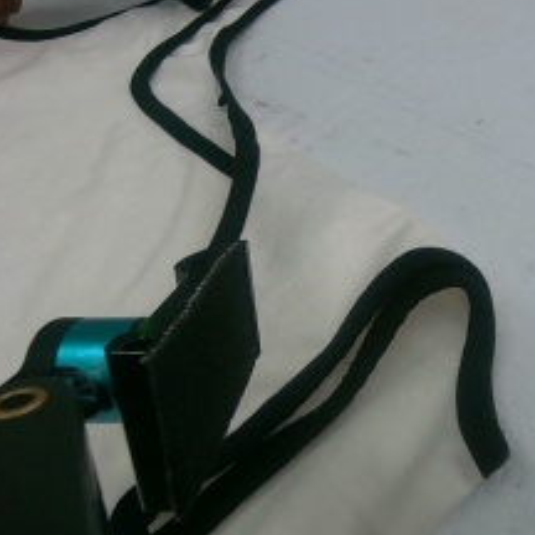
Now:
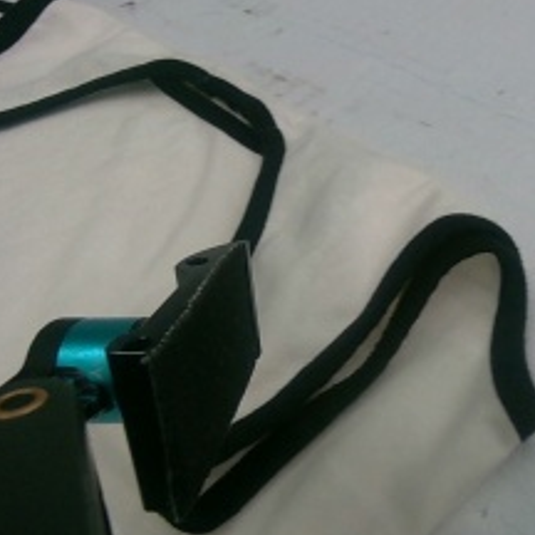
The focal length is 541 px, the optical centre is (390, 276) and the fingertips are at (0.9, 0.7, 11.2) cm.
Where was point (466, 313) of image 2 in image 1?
[434, 347]
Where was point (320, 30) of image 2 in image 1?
[304, 57]
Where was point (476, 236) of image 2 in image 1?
[445, 270]
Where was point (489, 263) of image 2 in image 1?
[457, 298]
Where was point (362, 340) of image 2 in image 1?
[330, 372]
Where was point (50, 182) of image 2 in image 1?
[29, 206]
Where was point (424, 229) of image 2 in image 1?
[395, 261]
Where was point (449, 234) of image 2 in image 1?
[419, 267]
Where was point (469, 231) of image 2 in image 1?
[438, 265]
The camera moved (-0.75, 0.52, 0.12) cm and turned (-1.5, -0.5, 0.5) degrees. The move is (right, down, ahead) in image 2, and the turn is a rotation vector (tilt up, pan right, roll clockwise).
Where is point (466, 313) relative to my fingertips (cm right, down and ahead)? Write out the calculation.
Same point in image 1: (434, 347)
Lens distortion: small
Corrected for the turn = (434, 347) rotated by (1.5, 0.5, -0.5) degrees = (439, 332)
Disparity in x = 439 − 466 = -27 px
Pixels from centre = 439 − 390 = 49 px
Depth = (focal length × move right − pixels from centre × move ahead) / disparity = (541 × (-0.75) − 49 × 0.12) / (-27) = (-405.75 − 5.88) / (-27) = -411.63 / (-27) = 15.2 cm
Right of the camera = (x − centre x) × depth / focal length = (466 − 390) × 15.2 / 541 = 2.1 cm
Down from the camera = (y − centre y) × depth / focal length = (313 − 276) × 15.2 / 541 = 1.0 cm
Offset = (right, down, depth) − fingertips = (2.1, 1.0, 15.2) − (0.9, 0.7, 11.2) = (1.2, 0.3, 4.0) cm
Would closing now pinch that exact spot? no
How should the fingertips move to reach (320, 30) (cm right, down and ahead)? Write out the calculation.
Same point in image 1: (304, 57)
Lens distortion: small
Corrected for the turn = (304, 57) rotated by (1.5, 0.5, -0.5) degrees = (306, 41)
Disparity in x = 306 − 320 = -14 px
Pixels from centre = 306 − 390 = -84 px
Depth = (focal length × move right − pixels from centre × move ahead) / disparity = (541 × (-0.75) − (-84) × 0.12) / (-14) = (-405.75 − (-10.08)) / (-14) = -395.67 / (-14) = 28.3 cm
Right of the camera = (x − centre x) × depth / focal length = (320 − 390) × 28.3 / 541 = -3.7 cm
Down from the camera = (y − centre y) × depth / focal length = (30 − 276) × 28.3 / 541 = -12.9 cm
Offset = (right, down, depth) − fingertips = (-3.7, -12.9, 28.3) − (0.9, 0.7, 11.2) = (-4.6, -13.6, 17.1) cm
Would closing now pinch that exact spot? no
